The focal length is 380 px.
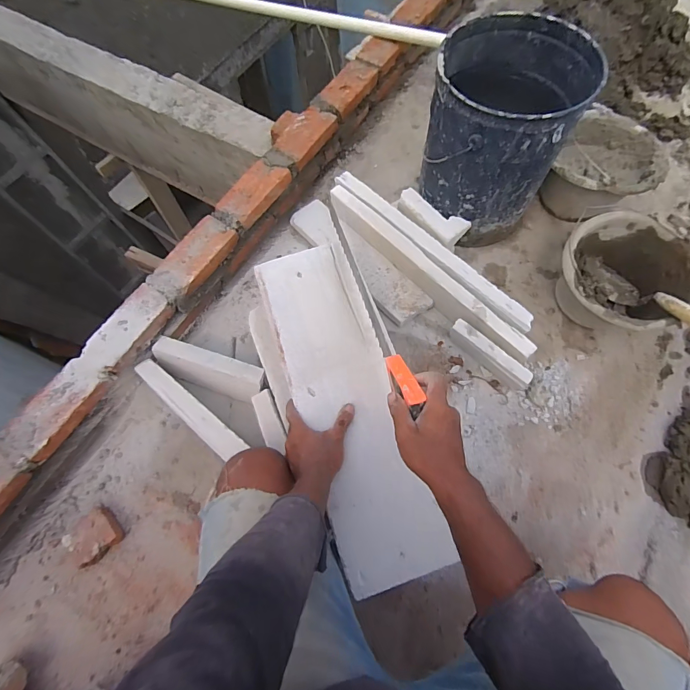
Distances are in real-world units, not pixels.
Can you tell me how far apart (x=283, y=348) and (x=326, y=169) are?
2.026 ft

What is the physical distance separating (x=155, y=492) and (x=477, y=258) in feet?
3.01

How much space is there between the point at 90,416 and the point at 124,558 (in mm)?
288

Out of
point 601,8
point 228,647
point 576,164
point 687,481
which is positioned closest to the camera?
point 228,647

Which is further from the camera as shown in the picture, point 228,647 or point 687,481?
point 687,481

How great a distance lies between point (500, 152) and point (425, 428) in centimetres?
56.6

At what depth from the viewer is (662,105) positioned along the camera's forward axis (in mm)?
1137

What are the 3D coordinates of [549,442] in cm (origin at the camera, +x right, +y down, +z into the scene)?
(42.3, 20.1, 81.2)

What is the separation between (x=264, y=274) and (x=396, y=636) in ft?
2.30

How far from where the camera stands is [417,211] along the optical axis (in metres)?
0.91

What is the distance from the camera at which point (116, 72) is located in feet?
4.32

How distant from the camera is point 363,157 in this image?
1.10 metres

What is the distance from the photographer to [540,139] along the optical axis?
70.0cm

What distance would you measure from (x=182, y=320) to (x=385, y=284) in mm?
475

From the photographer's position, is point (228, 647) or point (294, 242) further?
point (294, 242)

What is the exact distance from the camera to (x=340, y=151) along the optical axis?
3.532ft

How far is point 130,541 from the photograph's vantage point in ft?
2.50

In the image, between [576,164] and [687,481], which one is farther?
[576,164]

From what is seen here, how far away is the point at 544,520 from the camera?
2.482ft

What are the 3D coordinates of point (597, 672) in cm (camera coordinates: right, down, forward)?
(21.0, 27.3, 32.9)

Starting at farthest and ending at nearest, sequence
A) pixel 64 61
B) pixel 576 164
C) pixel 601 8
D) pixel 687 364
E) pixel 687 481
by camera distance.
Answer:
pixel 64 61
pixel 601 8
pixel 576 164
pixel 687 364
pixel 687 481

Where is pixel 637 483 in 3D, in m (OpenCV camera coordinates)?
(0.574, 0.272, 0.775)

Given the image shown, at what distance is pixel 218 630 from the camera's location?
0.27 meters
